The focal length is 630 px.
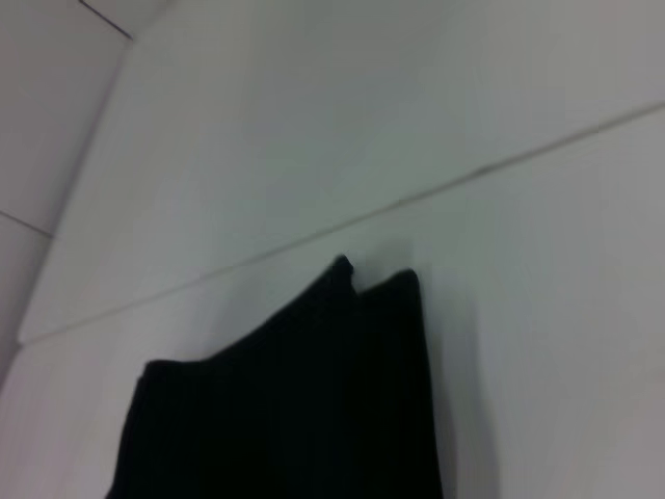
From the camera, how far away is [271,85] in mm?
646

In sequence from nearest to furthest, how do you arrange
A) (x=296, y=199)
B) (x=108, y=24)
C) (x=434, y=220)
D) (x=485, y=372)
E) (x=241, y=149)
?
(x=485, y=372) < (x=434, y=220) < (x=296, y=199) < (x=241, y=149) < (x=108, y=24)

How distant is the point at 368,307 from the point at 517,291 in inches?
3.76

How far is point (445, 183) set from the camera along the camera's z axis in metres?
0.408

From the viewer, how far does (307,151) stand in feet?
1.779

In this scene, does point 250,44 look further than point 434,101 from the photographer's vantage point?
Yes

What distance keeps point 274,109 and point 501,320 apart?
0.368m

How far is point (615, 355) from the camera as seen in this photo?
0.285m

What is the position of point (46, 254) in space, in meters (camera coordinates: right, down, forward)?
(-0.418, 0.004, 0.909)

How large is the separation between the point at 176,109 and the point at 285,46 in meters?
0.203

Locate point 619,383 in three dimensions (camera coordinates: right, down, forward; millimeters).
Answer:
(123, 58, 278)

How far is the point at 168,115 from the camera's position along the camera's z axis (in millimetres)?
808

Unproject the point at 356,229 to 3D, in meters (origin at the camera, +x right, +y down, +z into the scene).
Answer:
(0.013, -0.016, 0.448)

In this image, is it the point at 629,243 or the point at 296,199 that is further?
the point at 296,199

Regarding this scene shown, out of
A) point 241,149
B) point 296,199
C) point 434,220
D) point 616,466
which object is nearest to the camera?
point 616,466

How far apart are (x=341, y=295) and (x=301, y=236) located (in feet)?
0.306

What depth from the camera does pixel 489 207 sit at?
37.3 cm

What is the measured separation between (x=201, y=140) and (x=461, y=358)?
0.465 meters

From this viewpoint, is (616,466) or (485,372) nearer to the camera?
(616,466)

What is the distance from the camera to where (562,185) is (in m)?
0.346

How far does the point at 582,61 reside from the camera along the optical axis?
0.376 metres

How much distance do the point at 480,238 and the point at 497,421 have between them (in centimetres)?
10.8

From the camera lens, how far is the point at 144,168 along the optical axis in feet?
2.573
